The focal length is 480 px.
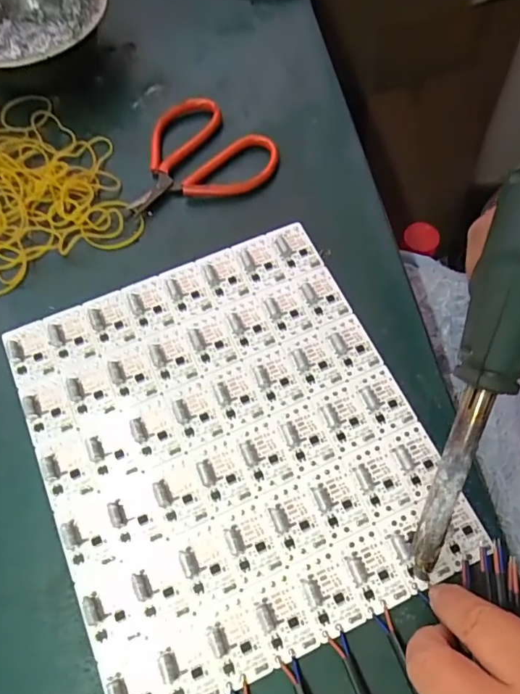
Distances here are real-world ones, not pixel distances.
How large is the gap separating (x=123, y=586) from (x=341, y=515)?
0.387ft

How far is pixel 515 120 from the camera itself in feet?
3.060

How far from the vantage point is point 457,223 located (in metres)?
1.103

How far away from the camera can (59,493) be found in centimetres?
26.4

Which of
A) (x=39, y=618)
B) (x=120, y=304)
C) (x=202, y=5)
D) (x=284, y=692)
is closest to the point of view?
(x=284, y=692)

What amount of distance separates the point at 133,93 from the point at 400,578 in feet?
1.295

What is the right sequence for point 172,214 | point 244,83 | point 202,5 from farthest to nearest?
point 202,5, point 244,83, point 172,214

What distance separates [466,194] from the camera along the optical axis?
1.044 m

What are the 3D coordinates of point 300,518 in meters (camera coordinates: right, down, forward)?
(0.022, 0.093, 0.246)

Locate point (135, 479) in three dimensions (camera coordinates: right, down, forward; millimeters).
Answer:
(-68, 75, 264)

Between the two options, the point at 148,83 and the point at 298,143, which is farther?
the point at 148,83

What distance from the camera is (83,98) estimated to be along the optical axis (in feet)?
1.326

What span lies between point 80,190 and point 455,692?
36.3 cm

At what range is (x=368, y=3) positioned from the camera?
781mm

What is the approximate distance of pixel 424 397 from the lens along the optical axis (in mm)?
274

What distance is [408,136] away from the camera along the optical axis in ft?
2.937

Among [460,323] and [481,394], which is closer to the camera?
[481,394]

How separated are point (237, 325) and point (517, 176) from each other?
0.551 feet

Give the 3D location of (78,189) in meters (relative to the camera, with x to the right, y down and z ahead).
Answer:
(-0.122, -0.104, 0.358)

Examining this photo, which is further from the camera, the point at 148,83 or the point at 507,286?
the point at 148,83

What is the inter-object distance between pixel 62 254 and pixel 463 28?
679 mm

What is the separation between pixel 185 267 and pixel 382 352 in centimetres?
14.1

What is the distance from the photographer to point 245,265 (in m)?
0.324
